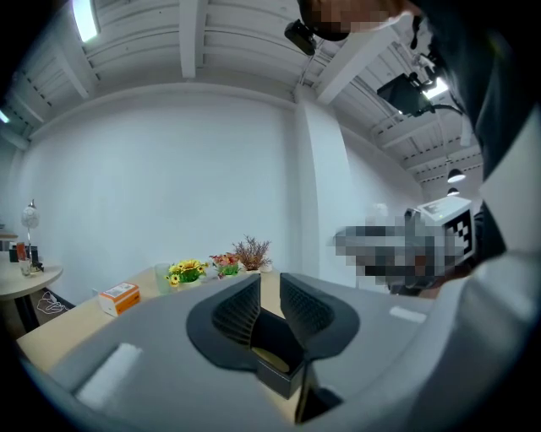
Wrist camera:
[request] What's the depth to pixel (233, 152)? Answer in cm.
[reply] 106.7 cm
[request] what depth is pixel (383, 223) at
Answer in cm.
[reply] 103.8 cm
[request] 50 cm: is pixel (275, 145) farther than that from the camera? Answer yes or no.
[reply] Yes
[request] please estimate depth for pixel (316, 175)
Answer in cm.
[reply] 101.6 cm
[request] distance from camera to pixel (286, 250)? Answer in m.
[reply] 1.085 m
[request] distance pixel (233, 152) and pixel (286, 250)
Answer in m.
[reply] 1.002 m
